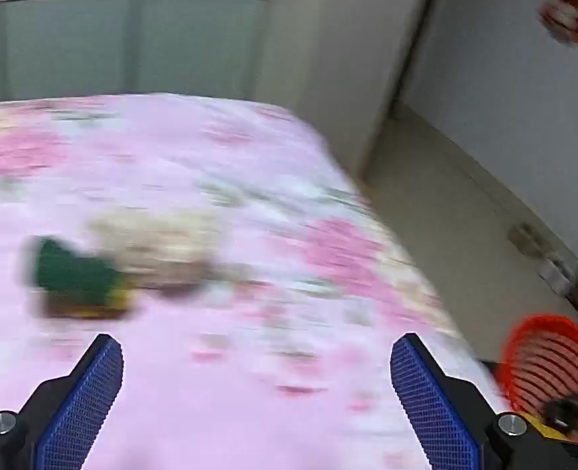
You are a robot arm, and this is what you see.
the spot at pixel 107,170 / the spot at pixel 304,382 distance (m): 0.234
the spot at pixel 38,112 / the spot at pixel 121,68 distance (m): 0.737
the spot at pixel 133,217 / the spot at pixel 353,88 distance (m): 0.977
